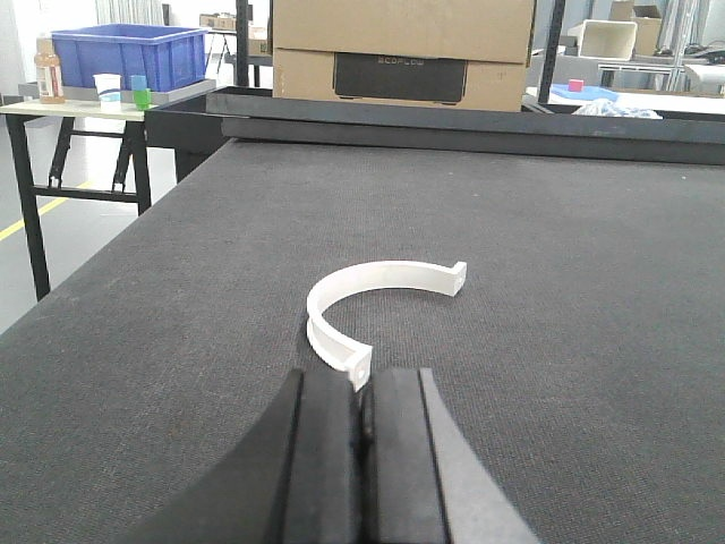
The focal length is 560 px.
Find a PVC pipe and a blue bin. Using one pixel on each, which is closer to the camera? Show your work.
PVC pipe: pixel (380, 271), depth ≈ 50.1 cm
Blue bin: pixel (125, 57), depth ≈ 160.4 cm
Depths: 50.1 < 160.4
Closer to the camera: PVC pipe
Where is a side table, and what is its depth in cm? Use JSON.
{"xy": [68, 110], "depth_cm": 151.1}
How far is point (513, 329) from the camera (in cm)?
44.4
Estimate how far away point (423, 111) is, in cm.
103.1
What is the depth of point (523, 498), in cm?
28.3
